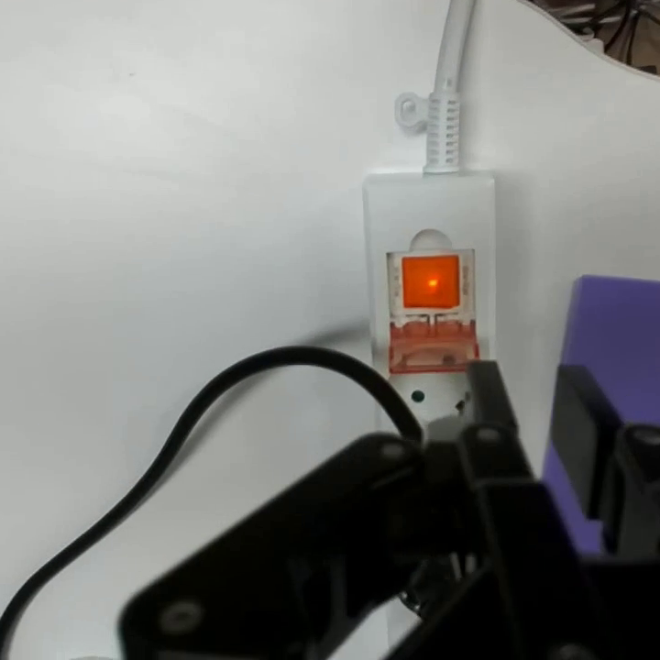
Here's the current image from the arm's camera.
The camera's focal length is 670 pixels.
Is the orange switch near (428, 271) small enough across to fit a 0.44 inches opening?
no

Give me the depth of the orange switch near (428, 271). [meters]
0.255

